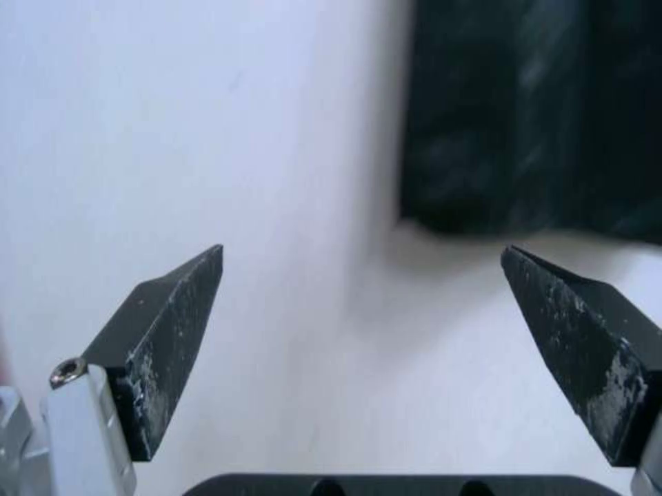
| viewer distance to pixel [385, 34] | 292 millimeters. |
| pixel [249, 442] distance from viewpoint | 437 millimeters. |
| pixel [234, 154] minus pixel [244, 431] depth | -110 millimeters. |
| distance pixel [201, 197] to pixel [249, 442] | 251 millimeters. |
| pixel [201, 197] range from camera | 333 millimeters. |
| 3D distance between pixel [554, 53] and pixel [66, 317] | 511 millimeters. |
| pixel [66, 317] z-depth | 367 millimeters. |
